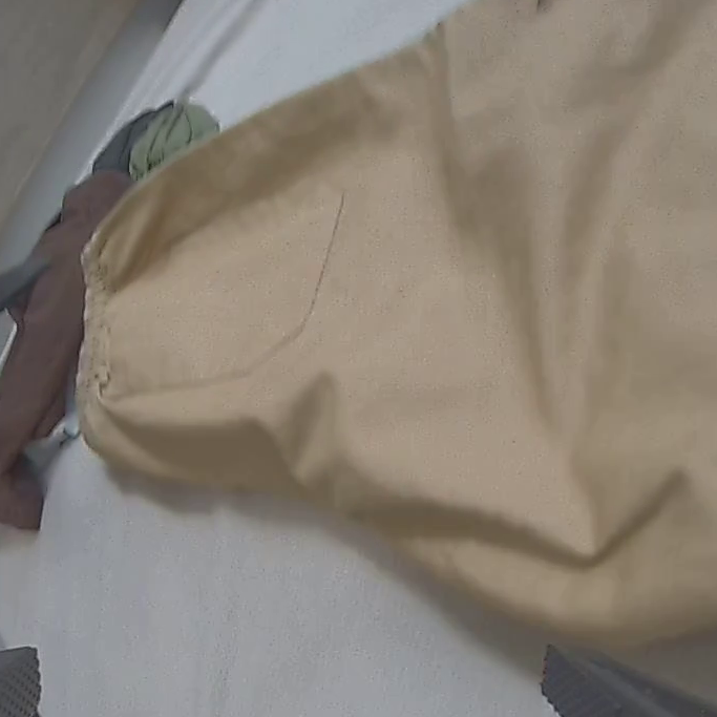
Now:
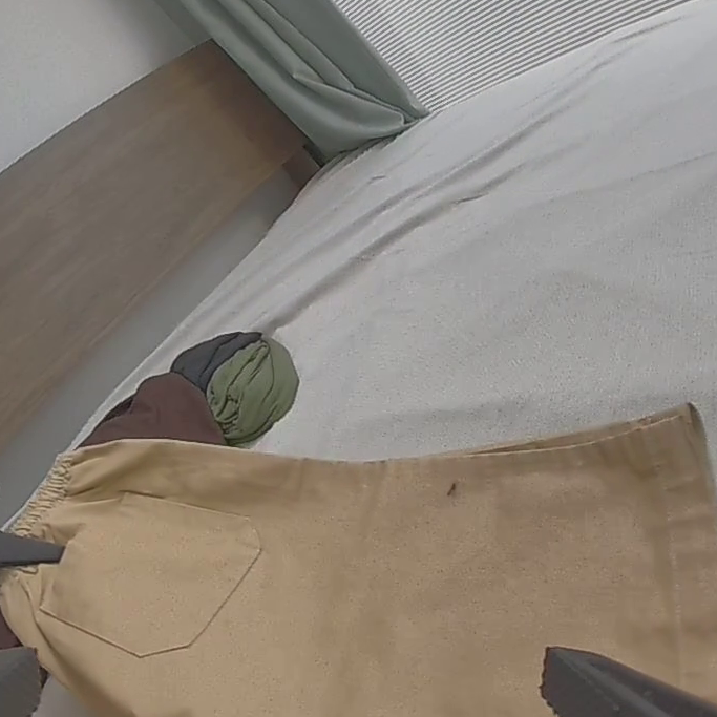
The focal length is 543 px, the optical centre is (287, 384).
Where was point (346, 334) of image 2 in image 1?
[258, 61]
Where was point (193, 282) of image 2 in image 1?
[105, 105]
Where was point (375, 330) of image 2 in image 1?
[284, 43]
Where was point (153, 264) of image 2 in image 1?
[57, 96]
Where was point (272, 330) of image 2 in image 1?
[187, 94]
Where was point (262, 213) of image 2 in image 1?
[157, 17]
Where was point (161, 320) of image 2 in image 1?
[82, 151]
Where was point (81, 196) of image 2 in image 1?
out of view
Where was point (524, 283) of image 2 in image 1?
out of view
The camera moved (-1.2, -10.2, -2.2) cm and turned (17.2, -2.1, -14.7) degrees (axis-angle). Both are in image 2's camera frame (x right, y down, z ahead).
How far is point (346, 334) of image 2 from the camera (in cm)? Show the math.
In image 1: (258, 61)
Lens distortion: too large to triangulate
Depth ≈ 57.8 cm
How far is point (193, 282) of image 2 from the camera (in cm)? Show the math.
In image 1: (105, 105)
Lens distortion: too large to triangulate
Depth ≈ 123.2 cm
